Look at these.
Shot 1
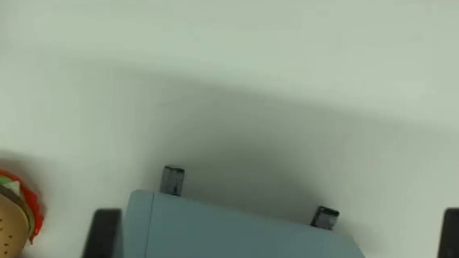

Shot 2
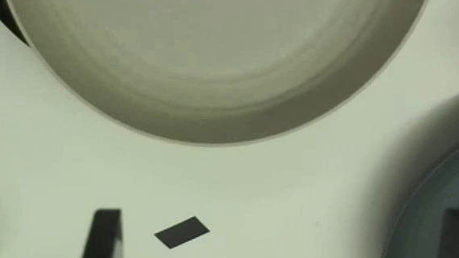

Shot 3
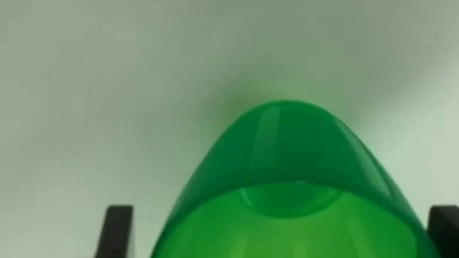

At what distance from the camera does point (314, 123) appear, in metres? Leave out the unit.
0.190

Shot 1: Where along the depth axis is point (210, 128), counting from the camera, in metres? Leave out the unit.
0.491

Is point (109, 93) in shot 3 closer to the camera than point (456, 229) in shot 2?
no

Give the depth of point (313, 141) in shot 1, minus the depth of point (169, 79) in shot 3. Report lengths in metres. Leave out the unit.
0.279

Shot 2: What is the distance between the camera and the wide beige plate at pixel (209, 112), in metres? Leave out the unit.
0.381

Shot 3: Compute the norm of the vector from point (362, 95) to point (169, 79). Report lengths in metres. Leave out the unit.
0.071

